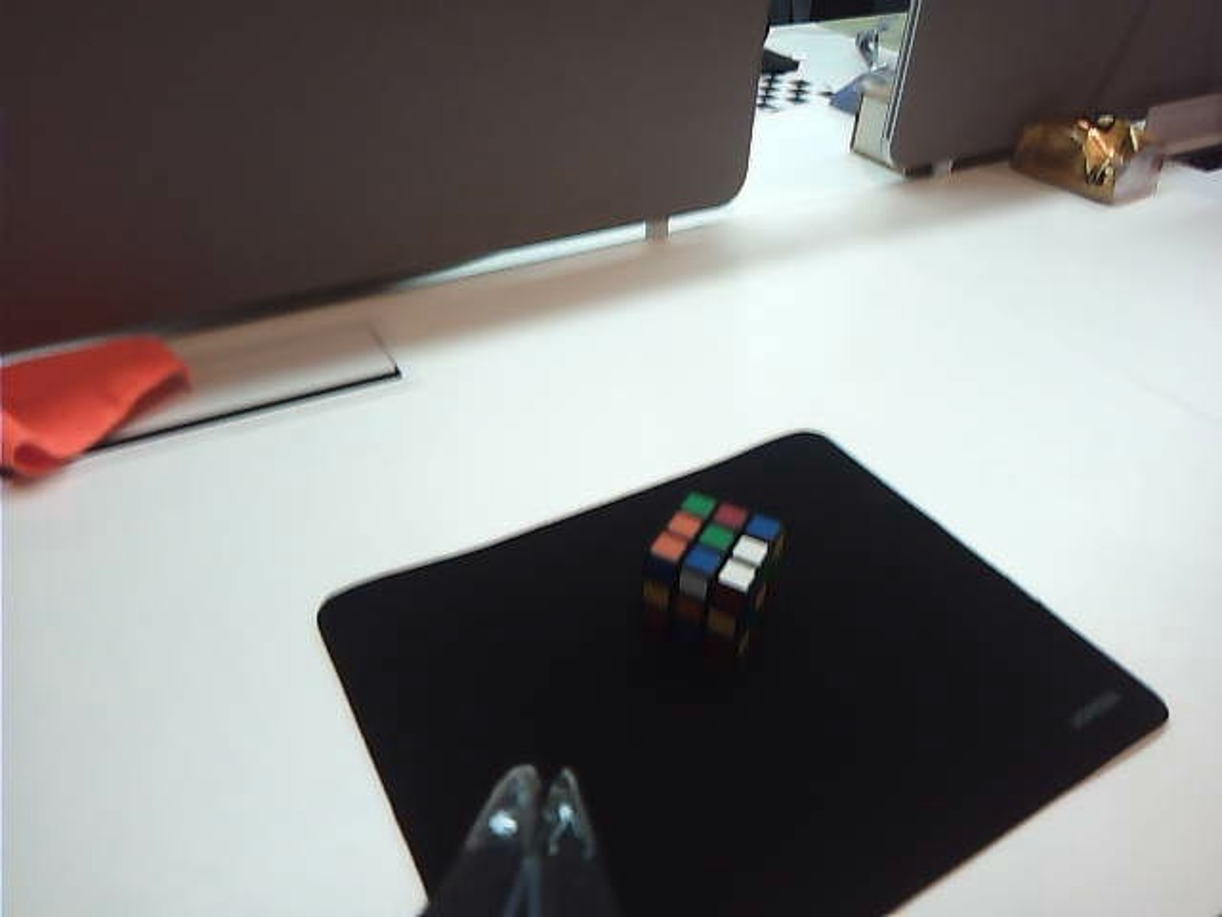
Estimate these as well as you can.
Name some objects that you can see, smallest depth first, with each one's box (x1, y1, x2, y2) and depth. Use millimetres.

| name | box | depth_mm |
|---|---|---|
| rubik's cube | [643, 491, 785, 663] | 433 |
| black mouse pad | [319, 434, 1167, 915] | 442 |
| orange cloth | [0, 336, 187, 476] | 599 |
| grey desk divider panel | [0, 0, 768, 350] | 617 |
| grey desk divider panel | [884, 0, 1222, 168] | 972 |

